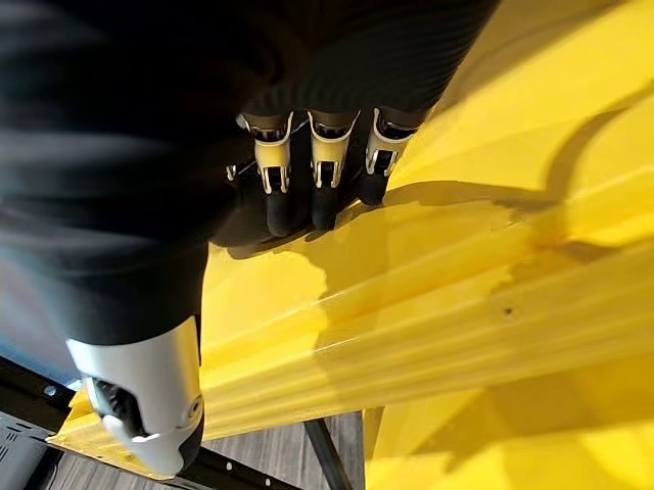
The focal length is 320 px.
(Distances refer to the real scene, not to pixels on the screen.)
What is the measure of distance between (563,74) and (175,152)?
0.156 metres

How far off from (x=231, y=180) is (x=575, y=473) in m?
0.447

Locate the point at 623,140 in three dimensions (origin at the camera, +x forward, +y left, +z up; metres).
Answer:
(0.095, -0.093, 0.036)

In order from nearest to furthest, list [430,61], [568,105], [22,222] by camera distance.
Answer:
[22,222] < [430,61] < [568,105]

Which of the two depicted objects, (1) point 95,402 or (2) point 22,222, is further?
(1) point 95,402

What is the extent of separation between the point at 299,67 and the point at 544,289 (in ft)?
0.272

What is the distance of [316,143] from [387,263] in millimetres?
59

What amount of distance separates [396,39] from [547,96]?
99 mm

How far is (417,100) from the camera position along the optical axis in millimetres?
87

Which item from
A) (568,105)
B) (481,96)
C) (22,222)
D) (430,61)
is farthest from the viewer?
(481,96)

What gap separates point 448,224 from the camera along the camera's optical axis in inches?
4.68

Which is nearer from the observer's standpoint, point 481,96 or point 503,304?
point 503,304

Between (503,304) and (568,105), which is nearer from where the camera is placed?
(503,304)

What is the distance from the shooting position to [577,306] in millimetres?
89

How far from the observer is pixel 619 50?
0.381 ft

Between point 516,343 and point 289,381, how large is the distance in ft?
0.283

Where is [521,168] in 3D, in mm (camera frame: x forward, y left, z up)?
(114, -74, 33)

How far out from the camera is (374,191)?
15.4 centimetres

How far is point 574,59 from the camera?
0.422 feet

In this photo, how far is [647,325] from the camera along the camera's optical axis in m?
0.088

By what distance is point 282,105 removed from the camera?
8.3cm

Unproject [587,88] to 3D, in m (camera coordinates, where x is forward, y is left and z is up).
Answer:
(0.116, -0.100, 0.063)

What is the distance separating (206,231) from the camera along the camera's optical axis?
0.208 ft
